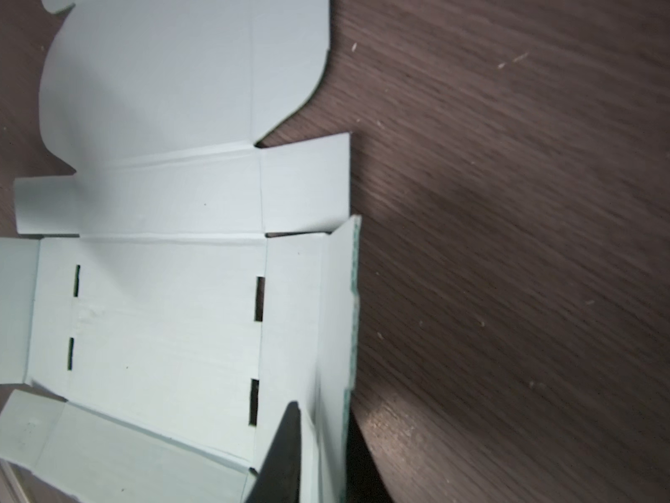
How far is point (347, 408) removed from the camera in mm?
72

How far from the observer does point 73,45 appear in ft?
0.57

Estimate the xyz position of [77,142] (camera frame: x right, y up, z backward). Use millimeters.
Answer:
(-166, 66, -172)

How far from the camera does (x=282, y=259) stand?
124 mm

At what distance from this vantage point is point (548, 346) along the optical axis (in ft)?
0.33

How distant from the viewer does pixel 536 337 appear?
101mm

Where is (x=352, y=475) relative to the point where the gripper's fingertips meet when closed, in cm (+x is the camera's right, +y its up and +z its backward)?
(1.0, 0.5, 3.1)

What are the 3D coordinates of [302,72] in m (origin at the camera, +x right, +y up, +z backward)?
(-0.015, 0.074, -0.124)

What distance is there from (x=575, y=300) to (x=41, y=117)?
1.042 feet

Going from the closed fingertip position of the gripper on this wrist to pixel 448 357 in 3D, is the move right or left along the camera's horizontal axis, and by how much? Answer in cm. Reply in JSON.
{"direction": "right", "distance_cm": 5.0}

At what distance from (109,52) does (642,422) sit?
0.951ft

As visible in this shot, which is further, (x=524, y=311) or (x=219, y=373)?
(x=219, y=373)

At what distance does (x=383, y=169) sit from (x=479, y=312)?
62mm

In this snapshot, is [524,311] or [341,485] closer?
[341,485]

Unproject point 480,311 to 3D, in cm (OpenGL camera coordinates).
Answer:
(5.3, -2.1, -10.6)

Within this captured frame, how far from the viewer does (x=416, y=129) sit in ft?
0.36

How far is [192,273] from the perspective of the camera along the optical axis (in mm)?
140

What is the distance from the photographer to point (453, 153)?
0.11 m

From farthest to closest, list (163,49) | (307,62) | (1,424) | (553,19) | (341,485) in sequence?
1. (1,424)
2. (163,49)
3. (307,62)
4. (553,19)
5. (341,485)

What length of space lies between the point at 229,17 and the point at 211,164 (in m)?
0.07

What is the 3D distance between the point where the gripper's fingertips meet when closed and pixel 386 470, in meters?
0.05

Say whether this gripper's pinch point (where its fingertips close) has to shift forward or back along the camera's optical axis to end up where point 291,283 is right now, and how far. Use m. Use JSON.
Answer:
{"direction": "forward", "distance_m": 0.029}

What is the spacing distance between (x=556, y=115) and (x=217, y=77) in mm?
142

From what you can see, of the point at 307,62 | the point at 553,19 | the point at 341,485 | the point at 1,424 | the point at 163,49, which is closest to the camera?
the point at 341,485

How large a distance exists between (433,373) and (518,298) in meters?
0.04

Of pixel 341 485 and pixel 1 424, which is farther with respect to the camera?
pixel 1 424

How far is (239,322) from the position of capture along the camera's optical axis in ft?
0.43
